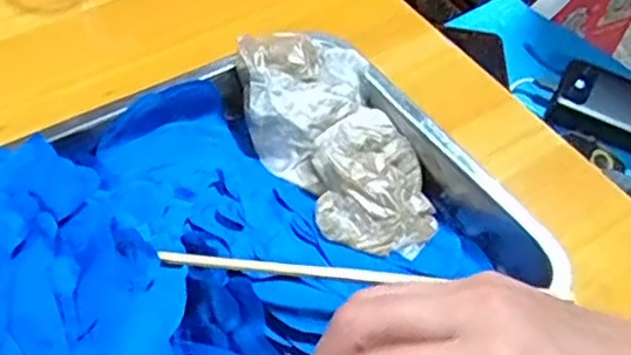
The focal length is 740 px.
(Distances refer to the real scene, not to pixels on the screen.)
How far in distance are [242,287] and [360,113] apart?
0.17 metres

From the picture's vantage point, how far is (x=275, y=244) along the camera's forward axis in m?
0.43

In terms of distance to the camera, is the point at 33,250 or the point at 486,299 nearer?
the point at 486,299

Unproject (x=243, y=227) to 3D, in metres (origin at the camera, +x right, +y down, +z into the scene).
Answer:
(-0.042, 0.029, 0.429)

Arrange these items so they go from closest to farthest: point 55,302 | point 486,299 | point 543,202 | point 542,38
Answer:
1. point 486,299
2. point 55,302
3. point 543,202
4. point 542,38

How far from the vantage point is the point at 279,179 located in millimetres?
478

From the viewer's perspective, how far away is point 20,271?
374mm

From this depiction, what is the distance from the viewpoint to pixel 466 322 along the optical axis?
222mm

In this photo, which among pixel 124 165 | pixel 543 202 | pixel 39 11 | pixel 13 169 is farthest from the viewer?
pixel 39 11

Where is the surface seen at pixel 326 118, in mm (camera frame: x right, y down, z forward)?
(8, -40, 502)

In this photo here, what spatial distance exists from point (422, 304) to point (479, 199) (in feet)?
0.84

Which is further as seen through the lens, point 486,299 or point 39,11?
point 39,11

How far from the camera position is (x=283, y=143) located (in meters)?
0.50

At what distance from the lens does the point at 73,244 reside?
14.78 inches

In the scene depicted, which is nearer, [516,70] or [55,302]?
[55,302]

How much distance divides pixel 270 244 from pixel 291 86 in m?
0.13

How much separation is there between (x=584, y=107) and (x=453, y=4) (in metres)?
0.76

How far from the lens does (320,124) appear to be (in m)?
0.50

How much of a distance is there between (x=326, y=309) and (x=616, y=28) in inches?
48.01

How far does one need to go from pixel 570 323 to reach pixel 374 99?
0.31 m

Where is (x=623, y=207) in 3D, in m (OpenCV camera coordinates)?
(0.217, 0.022, 0.523)

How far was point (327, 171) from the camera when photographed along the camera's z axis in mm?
473

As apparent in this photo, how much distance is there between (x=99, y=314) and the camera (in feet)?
1.18
